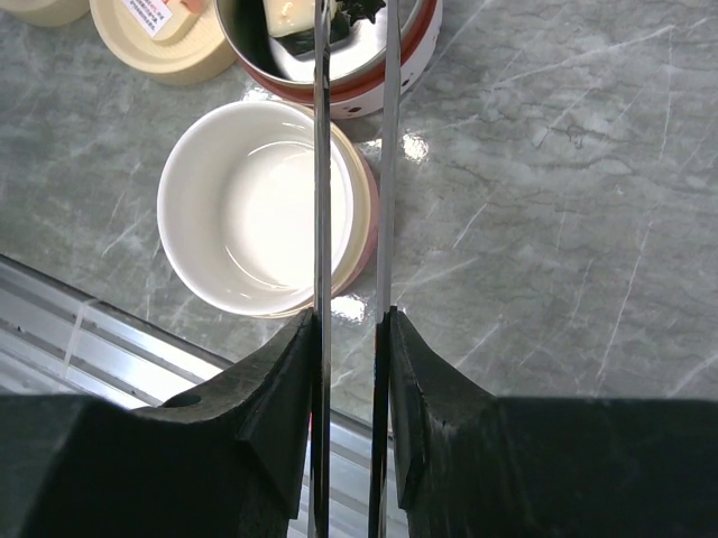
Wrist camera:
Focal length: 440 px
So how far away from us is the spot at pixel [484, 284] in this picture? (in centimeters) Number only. 25.3
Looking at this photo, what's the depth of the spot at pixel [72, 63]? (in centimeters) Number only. 31.0
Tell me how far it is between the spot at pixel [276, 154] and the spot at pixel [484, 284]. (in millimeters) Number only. 142
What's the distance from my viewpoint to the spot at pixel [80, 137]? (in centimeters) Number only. 31.2
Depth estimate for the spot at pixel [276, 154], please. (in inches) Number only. 10.2
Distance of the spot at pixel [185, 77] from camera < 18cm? nope
